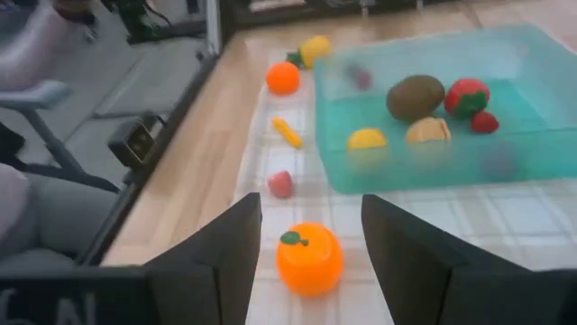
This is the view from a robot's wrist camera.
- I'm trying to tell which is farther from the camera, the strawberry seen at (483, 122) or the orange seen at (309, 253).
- The strawberry
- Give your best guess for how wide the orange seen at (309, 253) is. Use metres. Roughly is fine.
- 0.05 metres
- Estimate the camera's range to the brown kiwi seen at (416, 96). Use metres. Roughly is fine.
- 0.32 metres
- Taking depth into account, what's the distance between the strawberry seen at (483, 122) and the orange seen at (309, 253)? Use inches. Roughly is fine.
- 9 inches
